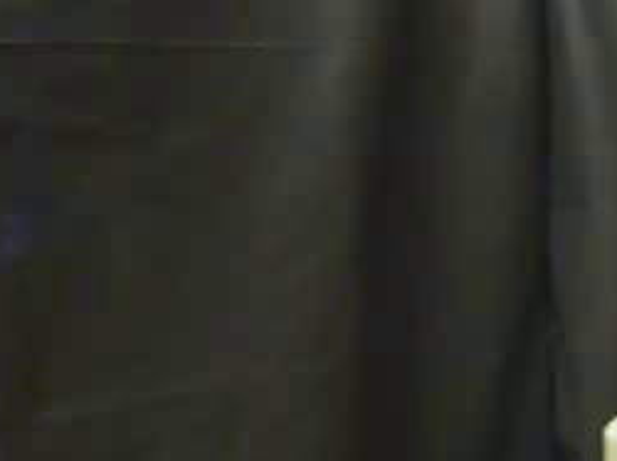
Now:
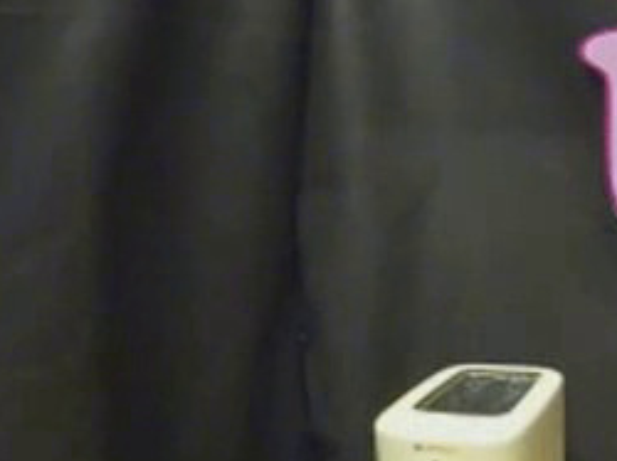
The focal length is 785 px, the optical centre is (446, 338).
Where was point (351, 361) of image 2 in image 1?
[597, 370]
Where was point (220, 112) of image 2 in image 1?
[468, 134]
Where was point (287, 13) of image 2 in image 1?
[526, 39]
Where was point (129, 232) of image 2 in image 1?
[384, 247]
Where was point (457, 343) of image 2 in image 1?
out of view
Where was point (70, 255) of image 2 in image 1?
[328, 267]
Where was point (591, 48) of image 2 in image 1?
out of view
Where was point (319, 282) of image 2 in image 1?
[568, 295]
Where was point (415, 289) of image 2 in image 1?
out of view
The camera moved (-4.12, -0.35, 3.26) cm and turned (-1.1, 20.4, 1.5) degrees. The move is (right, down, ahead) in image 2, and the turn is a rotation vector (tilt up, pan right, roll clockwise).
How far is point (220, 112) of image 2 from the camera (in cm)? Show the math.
Match in image 1: (468, 134)
Lens distortion: too large to triangulate
Estimated depth ≈ 71.2 cm
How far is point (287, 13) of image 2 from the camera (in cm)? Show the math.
Match in image 1: (526, 39)
Lens distortion: too large to triangulate
Estimated depth ≈ 75.1 cm
